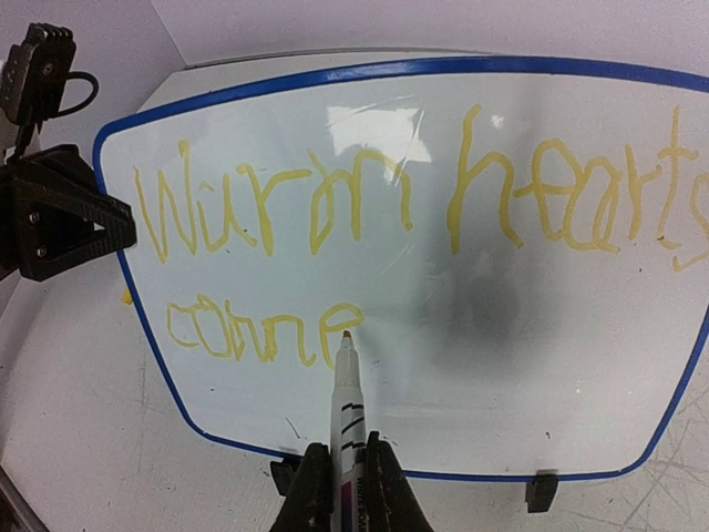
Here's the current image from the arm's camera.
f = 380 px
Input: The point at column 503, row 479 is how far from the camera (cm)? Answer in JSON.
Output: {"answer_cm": 18.3}
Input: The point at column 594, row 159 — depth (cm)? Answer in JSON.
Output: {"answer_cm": 11.0}
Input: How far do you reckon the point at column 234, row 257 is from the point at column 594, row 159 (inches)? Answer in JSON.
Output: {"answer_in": 6.0}
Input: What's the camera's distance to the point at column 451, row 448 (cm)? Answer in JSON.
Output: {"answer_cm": 18.2}
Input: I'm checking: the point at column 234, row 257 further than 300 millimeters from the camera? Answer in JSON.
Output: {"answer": false}
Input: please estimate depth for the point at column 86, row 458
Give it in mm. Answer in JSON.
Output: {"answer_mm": 274}
